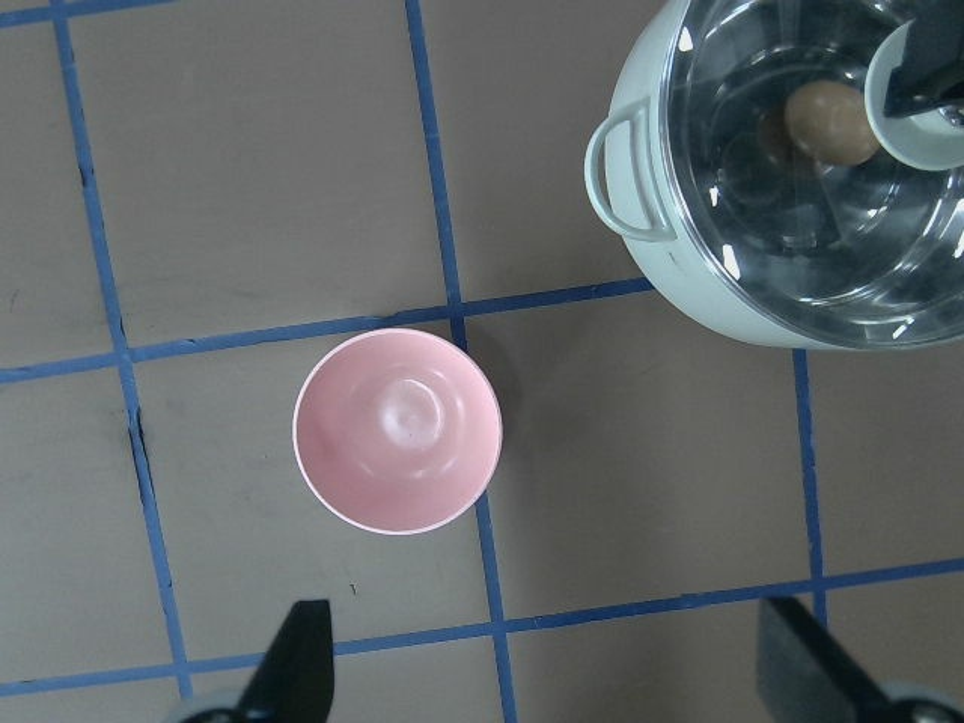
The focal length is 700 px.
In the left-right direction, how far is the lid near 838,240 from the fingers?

20.7 cm right or so.

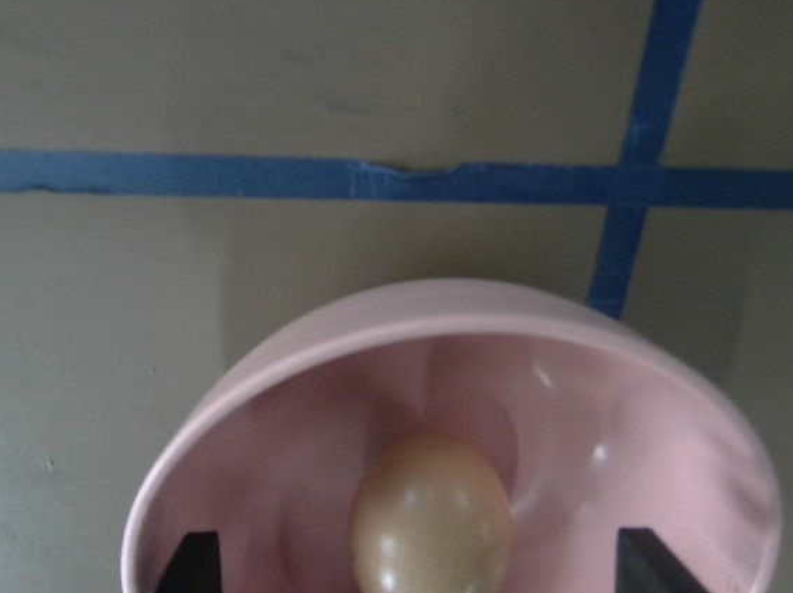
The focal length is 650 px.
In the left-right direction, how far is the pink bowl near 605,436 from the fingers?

4.8 cm right or so.

